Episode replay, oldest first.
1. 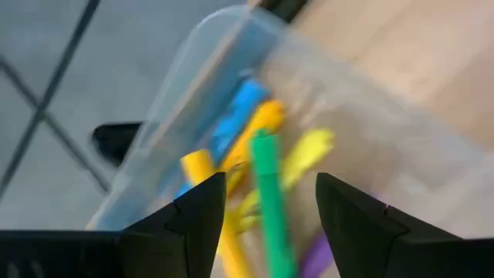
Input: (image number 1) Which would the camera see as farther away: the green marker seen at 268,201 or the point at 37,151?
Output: point at 37,151
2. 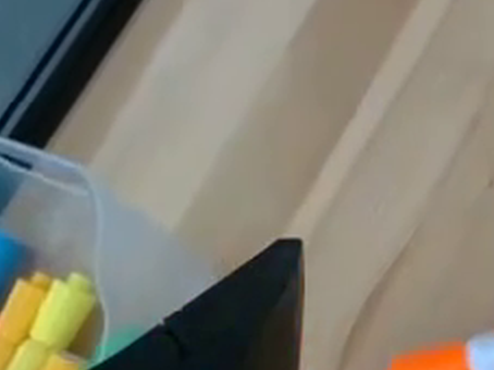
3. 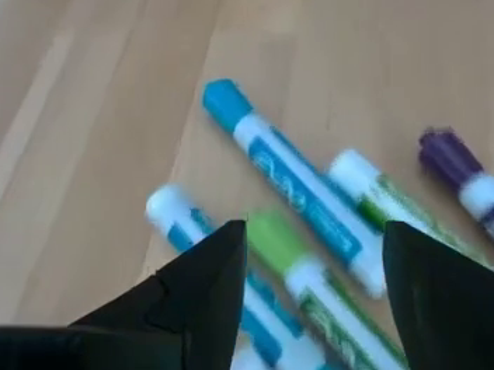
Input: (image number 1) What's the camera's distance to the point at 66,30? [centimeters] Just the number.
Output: 137.1
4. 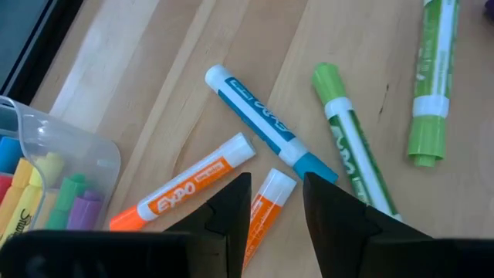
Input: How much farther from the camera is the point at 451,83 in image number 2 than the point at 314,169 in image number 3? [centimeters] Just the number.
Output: 6.8
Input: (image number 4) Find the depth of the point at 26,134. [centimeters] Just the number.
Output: 13.7
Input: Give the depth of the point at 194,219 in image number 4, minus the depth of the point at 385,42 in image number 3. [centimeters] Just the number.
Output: -16.0
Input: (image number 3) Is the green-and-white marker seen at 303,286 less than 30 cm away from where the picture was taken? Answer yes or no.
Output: yes
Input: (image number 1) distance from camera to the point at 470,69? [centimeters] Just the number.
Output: 14.4
